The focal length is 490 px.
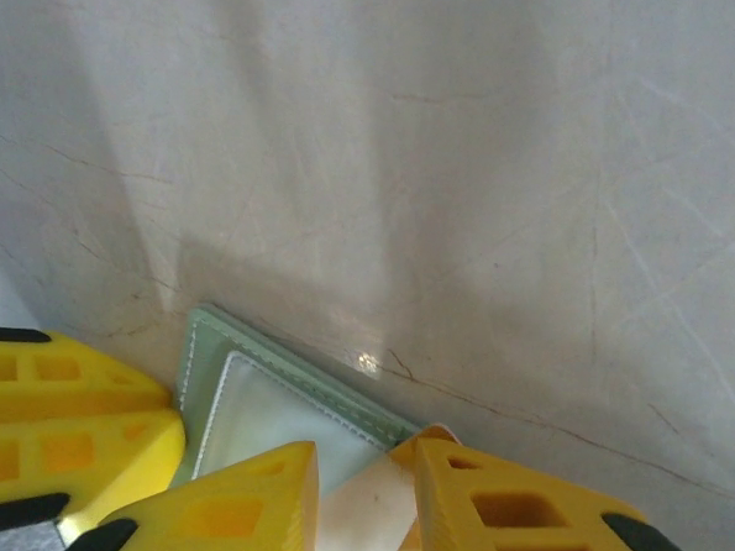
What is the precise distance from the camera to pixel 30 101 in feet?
0.400

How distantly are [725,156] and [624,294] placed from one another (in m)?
0.024

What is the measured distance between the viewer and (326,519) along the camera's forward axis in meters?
0.112

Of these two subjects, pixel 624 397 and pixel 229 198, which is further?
pixel 229 198

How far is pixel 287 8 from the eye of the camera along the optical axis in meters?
0.089

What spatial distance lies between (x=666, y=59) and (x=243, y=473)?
8.8 centimetres

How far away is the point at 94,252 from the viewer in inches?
5.01

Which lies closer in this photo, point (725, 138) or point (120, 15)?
point (725, 138)

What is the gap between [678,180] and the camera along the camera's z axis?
72mm

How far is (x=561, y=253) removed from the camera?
0.082 m

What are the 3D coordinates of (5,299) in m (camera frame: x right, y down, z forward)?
(-0.115, 0.008, 0.150)

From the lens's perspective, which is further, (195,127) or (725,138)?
(195,127)

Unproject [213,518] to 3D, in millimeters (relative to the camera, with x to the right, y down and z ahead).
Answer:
(-23, 37, 72)

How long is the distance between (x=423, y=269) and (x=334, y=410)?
0.037m

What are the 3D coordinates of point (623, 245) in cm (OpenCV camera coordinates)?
(4.1, -0.5, 7.8)

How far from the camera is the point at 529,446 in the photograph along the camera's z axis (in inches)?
3.65

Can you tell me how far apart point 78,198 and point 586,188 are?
0.392ft

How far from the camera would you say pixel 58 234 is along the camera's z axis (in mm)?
131

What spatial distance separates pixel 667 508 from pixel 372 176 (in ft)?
0.261

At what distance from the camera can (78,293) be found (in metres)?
0.134

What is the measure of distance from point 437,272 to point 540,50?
0.040 meters
